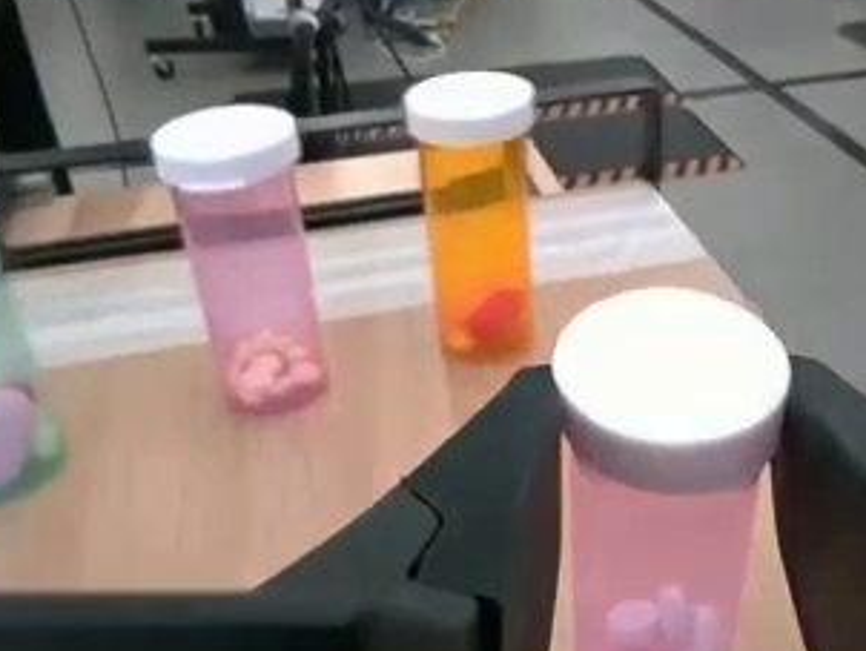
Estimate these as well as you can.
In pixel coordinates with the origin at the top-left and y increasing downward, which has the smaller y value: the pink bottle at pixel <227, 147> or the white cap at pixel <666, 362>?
the pink bottle

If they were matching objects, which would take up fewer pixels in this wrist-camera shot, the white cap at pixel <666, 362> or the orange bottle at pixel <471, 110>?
the orange bottle

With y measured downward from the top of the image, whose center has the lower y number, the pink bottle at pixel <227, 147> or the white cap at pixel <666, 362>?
the pink bottle

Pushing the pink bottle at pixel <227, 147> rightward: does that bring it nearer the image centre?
yes

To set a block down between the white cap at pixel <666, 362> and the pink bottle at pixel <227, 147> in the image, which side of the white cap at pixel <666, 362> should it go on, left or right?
left

